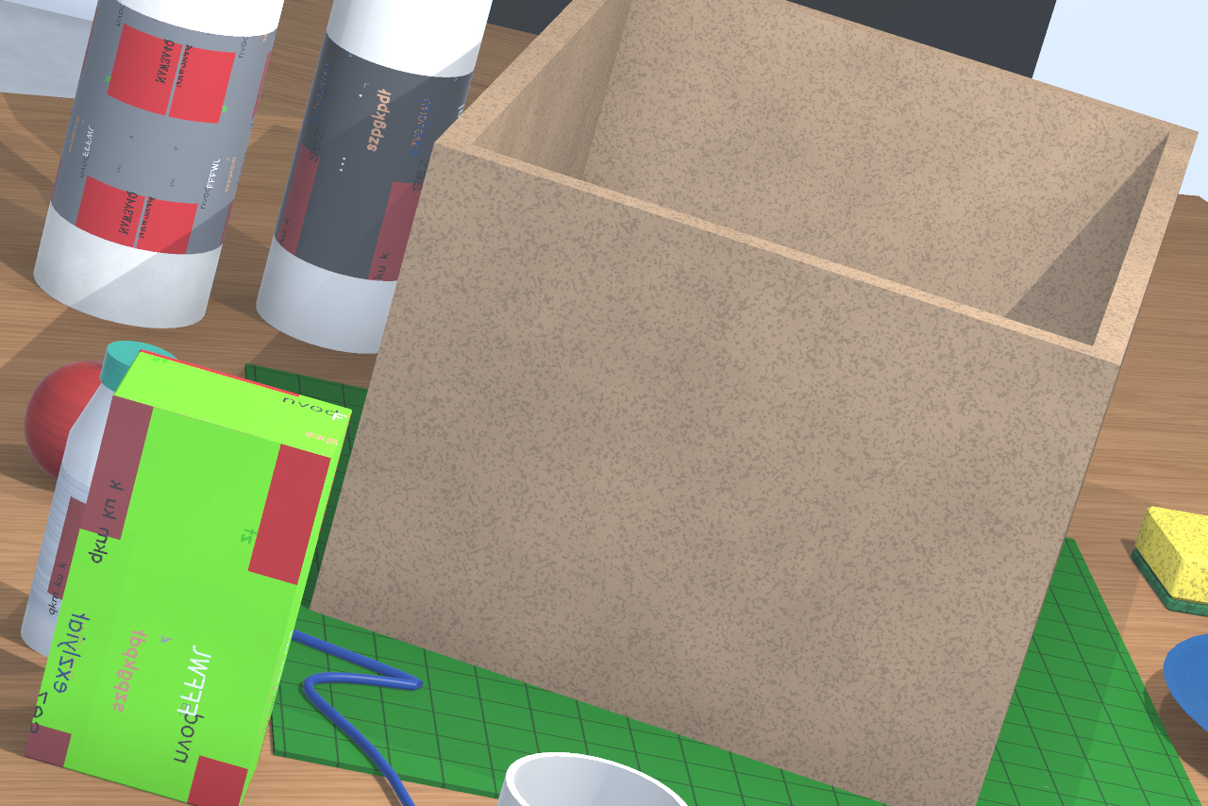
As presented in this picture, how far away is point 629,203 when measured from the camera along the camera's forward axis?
1.923 m

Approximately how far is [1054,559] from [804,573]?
0.107 m

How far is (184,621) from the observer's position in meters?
1.780

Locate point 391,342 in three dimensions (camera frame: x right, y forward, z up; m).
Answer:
(-0.090, 1.959, 0.026)

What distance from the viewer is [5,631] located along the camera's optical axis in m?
1.907

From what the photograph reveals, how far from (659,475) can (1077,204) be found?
1.347 feet

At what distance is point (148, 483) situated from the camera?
1.762 m

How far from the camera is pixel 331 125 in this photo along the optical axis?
2280mm

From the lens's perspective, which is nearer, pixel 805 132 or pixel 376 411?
pixel 376 411

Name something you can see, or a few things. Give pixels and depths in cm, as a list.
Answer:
- box (186,580): 177.4 cm

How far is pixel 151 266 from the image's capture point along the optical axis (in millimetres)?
2259

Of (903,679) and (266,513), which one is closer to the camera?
(266,513)

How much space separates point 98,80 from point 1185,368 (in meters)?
0.725

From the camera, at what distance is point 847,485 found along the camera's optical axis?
193.7cm

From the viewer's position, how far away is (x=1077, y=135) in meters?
2.270

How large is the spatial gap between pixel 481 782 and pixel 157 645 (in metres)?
0.173

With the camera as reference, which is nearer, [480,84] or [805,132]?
[805,132]

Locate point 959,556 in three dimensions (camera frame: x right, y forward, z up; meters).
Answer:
(0.149, 1.936, -0.064)
